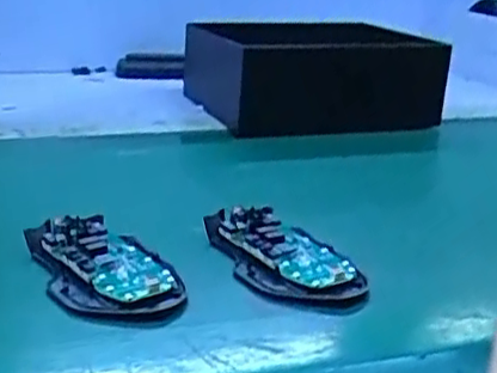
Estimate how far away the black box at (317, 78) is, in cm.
78.8
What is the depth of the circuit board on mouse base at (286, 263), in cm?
45.9
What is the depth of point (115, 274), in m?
0.420
